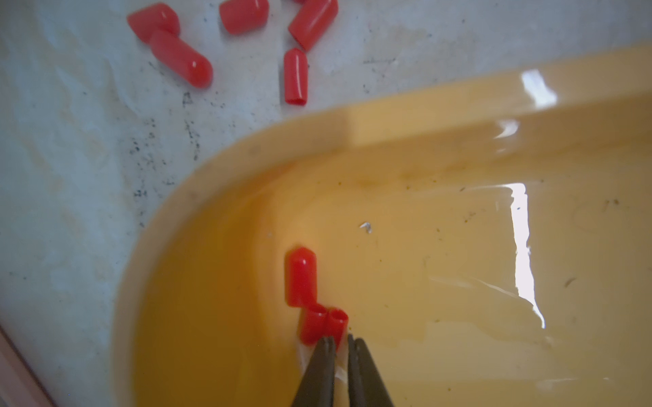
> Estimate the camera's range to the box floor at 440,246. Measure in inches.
Roughly 4 in.
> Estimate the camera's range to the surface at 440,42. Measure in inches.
Roughly 3 in.
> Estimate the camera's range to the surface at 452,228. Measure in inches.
Roughly 4 in.
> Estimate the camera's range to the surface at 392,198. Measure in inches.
Roughly 4 in.
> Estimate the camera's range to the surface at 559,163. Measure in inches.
Roughly 3 in.
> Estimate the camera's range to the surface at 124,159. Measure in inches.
Roughly 4 in.
